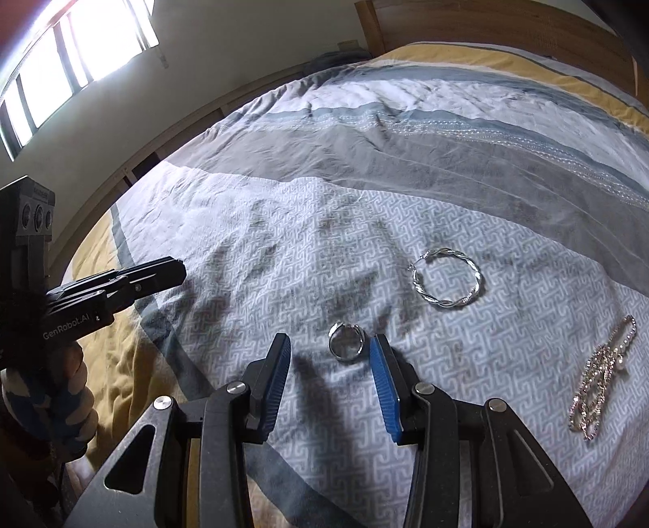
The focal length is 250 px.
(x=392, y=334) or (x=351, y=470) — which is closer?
(x=351, y=470)

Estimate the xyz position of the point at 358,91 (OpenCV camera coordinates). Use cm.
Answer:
(6.8, -45.0, 48.3)

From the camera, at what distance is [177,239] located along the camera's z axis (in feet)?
0.80

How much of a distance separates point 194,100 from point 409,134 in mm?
1331

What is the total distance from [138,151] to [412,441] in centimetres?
143.8

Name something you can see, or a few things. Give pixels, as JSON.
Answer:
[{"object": "twisted silver hoop", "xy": [446, 280]}, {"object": "beaded chain", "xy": [600, 378]}, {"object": "chunky silver ring", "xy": [346, 341]}]

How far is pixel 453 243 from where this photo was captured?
5.44 inches

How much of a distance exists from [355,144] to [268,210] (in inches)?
5.42

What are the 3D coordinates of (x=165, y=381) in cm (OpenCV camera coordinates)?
(-11.8, 7.5, 13.9)

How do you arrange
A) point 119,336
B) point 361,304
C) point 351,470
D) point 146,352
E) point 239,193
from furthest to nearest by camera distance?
point 239,193, point 119,336, point 146,352, point 361,304, point 351,470

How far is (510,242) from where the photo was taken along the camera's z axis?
124mm

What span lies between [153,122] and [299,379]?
1408mm

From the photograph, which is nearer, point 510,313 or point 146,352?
point 510,313

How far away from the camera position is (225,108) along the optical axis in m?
1.12

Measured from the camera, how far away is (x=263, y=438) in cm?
6.4

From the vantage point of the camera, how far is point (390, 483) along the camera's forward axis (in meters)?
0.07

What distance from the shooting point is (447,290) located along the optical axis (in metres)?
0.12

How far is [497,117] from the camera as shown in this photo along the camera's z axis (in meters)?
0.26
